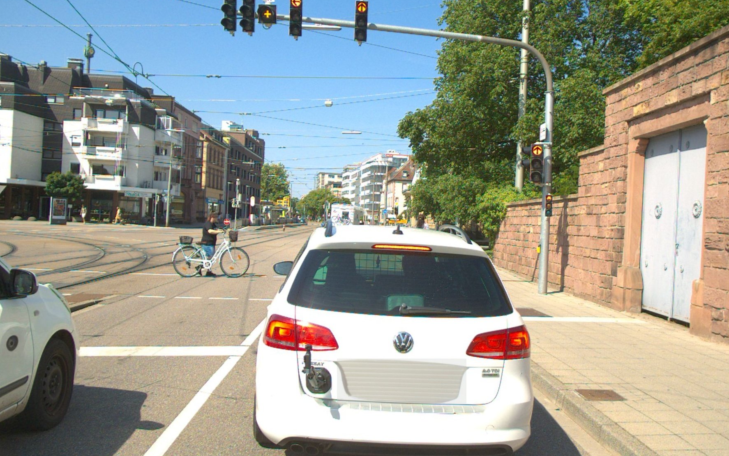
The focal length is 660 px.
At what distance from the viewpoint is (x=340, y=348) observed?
360 cm

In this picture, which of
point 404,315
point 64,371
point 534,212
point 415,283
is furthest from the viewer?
point 534,212

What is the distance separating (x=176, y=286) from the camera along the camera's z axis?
1414cm

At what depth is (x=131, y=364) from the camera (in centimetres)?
673

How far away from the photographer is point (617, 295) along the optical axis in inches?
467

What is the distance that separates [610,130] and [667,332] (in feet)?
15.2

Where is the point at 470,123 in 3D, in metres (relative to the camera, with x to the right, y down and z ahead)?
(4.17, -3.89, 25.99)

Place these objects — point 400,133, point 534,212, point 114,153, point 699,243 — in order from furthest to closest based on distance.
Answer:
point 114,153 → point 400,133 → point 534,212 → point 699,243

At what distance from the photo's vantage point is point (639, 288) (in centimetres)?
1138

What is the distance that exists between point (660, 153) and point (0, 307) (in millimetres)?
10127

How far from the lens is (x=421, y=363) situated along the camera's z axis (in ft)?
11.6

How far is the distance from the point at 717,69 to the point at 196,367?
7.52 metres

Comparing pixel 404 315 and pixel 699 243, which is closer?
pixel 404 315

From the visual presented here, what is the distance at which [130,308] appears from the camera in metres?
10.7

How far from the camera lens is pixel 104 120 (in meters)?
68.1

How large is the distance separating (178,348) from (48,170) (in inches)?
2766

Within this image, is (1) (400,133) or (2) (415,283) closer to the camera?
(2) (415,283)

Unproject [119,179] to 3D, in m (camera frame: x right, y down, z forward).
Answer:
(-25.11, -4.80, 68.41)

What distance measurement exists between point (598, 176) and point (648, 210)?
1943 millimetres

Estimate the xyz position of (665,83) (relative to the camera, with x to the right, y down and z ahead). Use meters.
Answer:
(4.70, -2.16, 10.28)

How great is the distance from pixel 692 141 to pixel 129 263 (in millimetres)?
16024

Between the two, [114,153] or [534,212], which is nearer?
[534,212]

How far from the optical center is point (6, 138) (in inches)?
2522
